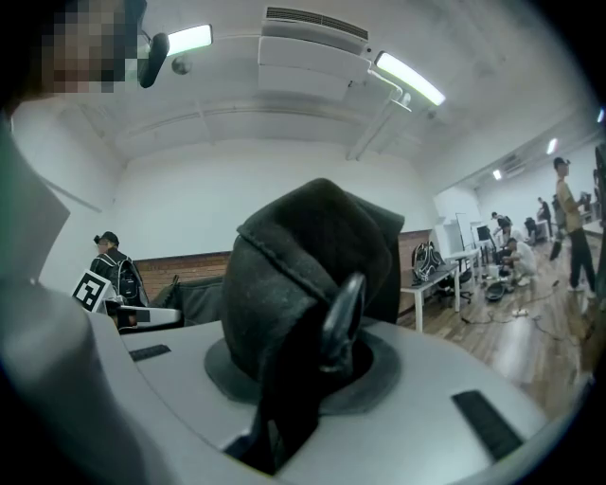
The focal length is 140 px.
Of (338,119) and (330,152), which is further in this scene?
(330,152)

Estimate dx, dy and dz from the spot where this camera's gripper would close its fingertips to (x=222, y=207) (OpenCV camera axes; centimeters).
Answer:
(-94.1, -43.5, 140.5)

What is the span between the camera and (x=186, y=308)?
23.1cm

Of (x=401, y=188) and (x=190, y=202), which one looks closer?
(x=190, y=202)

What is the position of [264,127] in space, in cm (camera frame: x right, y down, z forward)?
(-53.2, -154.4, 161.6)

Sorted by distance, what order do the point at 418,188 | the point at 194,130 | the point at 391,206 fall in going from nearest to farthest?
the point at 194,130 < the point at 391,206 < the point at 418,188

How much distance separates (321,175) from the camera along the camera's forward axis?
74.05 inches

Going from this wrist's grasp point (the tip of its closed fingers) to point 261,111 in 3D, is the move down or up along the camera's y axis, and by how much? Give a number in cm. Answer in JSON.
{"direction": "up", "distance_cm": 165.6}

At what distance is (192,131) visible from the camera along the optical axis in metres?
1.35

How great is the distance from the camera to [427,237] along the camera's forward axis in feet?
7.74

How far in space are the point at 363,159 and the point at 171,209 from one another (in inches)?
114.29

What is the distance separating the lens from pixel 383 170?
2214 mm

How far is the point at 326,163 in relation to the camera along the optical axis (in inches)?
76.43

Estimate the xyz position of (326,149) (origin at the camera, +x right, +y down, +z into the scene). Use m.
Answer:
(0.349, -1.427, 1.997)

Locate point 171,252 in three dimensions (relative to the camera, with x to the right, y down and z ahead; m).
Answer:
(-1.511, 0.134, 1.297)

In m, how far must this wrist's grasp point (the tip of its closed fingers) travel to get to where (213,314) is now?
0.23

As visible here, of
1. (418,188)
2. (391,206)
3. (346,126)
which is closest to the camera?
(346,126)

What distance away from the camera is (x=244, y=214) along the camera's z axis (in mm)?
1561

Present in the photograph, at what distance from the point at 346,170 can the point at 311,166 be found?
0.56 meters

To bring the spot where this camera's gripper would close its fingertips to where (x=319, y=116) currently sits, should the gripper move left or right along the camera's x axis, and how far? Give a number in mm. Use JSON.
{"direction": "right", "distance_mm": 219}

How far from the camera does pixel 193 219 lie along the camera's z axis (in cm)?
141.2

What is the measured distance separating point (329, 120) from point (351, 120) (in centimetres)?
36.6

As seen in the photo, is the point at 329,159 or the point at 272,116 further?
the point at 329,159

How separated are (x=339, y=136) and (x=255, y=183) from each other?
4.998ft

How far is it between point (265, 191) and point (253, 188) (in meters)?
0.15

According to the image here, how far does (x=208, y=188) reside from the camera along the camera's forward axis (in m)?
1.51

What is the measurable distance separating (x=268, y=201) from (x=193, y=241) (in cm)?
98.2
